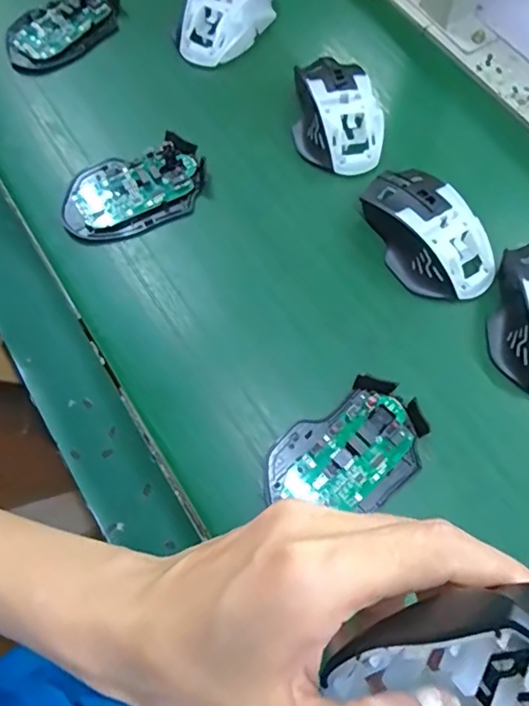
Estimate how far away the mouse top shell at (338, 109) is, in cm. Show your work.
Edge pixels: (335, 59), (336, 174)
Real span ≈ 9.4 cm
Apparent span = √((336 − 335)² + (174 − 59)²) = 115 px
Focal length ≈ 550 px
Distance from the camera = focal length × real span / apparent span = 550 × 9.4 / 115 = 45.0 cm
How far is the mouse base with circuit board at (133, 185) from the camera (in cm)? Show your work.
Edge pixels: (64, 226), (204, 160)
Real span ≈ 12.2 cm
Apparent span = √((204 − 64)² + (226 − 160)²) = 155 px
Distance from the camera = focal length × real span / apparent span = 550 × 12.2 / 155 = 43.3 cm
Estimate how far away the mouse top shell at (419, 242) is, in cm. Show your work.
Edge pixels: (402, 170), (462, 300)
Real span ≈ 10.5 cm
Apparent span = √((462 − 402)² + (300 − 170)²) = 143 px
Distance from the camera = focal length × real span / apparent span = 550 × 10.5 / 143 = 40.4 cm
